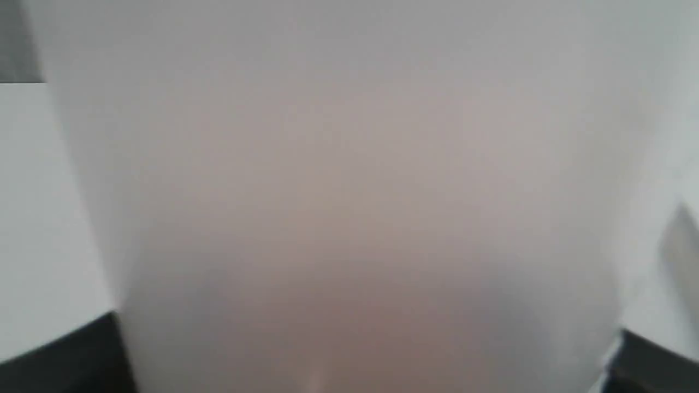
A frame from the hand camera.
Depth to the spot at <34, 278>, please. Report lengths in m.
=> Maybe 0.220 m.
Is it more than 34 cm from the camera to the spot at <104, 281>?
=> No.
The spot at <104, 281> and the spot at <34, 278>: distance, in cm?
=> I'd say 3.2 cm.
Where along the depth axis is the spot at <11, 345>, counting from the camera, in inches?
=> That's 7.3 in.
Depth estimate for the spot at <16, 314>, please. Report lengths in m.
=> I'd estimate 0.199 m.
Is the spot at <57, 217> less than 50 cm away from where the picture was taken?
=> Yes.
